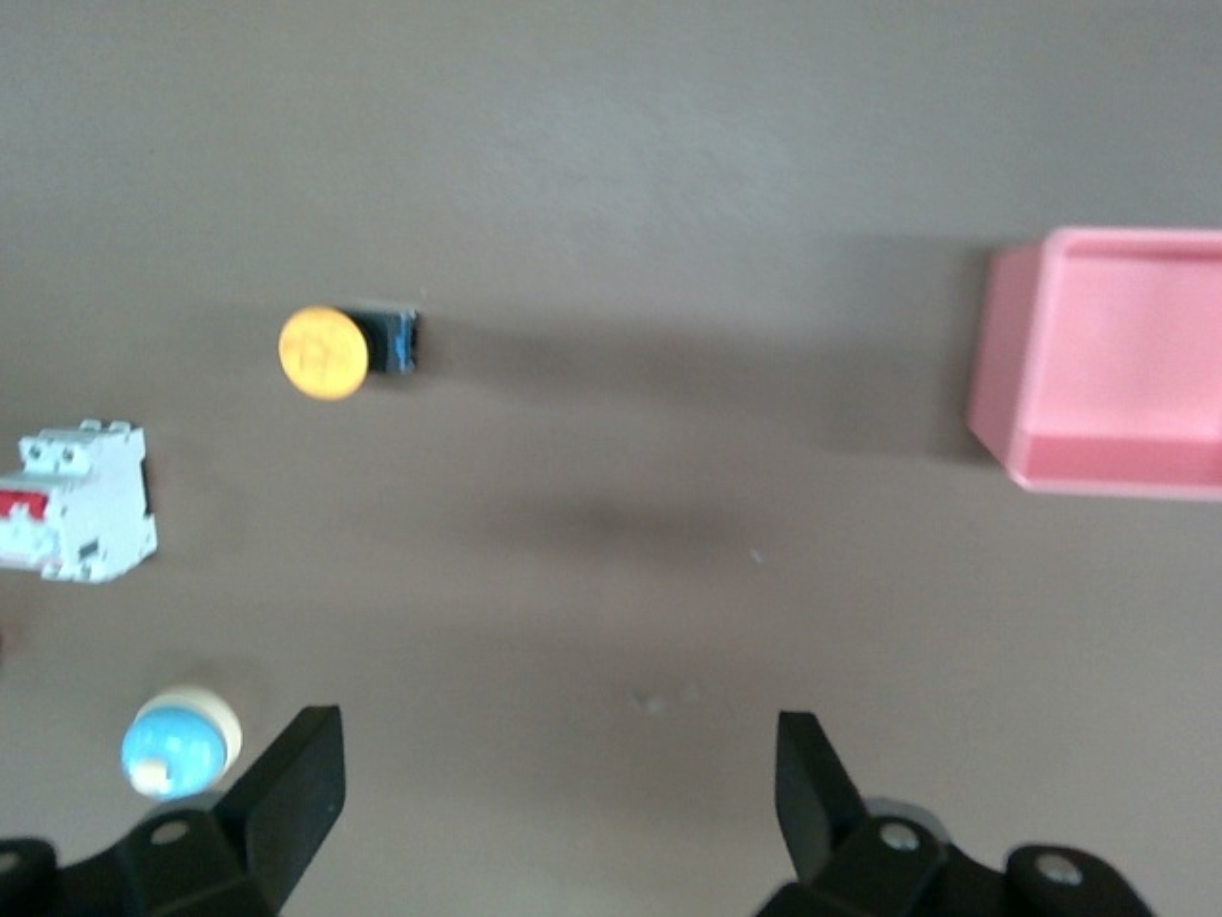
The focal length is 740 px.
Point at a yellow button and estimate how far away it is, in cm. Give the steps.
Pixel: (325, 352)
Edge pixels: (302, 309), (345, 396)
Size in pixels = √((345 − 302)² + (396 − 309)²) = 97 px
True size ≈ 4.0 cm
Depth = focal length × true size ÷ size in pixels = 740 × 4.0 ÷ 97 = 30.5 cm
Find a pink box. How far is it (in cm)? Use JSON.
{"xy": [1096, 386], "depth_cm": 37.3}
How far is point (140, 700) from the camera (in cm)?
45.9
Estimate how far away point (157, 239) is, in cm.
38.2
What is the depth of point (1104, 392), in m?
0.373
